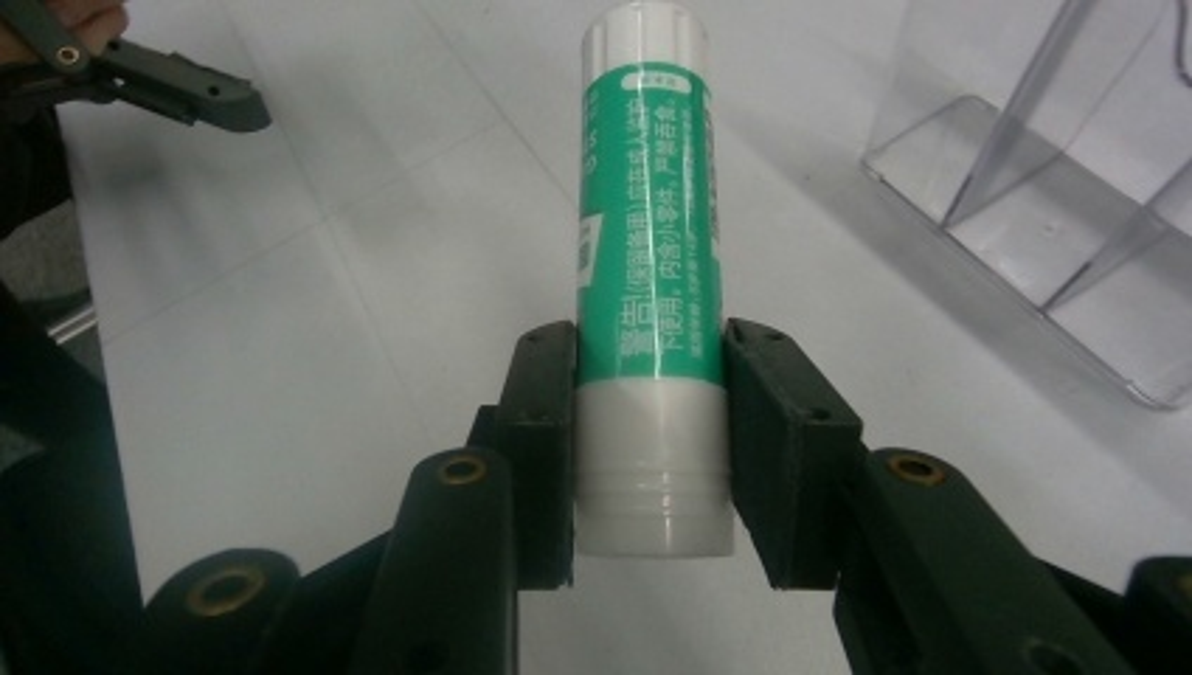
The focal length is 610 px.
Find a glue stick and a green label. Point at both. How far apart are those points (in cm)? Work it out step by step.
Glue stick: pixel (650, 409), depth ≈ 8.4 cm
Green label: pixel (648, 201), depth ≈ 8.9 cm
Offset in the image plane ≈ 3.0 cm
Depth offset = 8.9 - 8.4 = 0.5 cm
Straight-line distance = √(offset in the image plane² + depth offset²) = √(3.0² + 0.5²) = 3.0 cm
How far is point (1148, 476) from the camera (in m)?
0.170
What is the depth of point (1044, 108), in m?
0.154
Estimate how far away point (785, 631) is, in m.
0.169
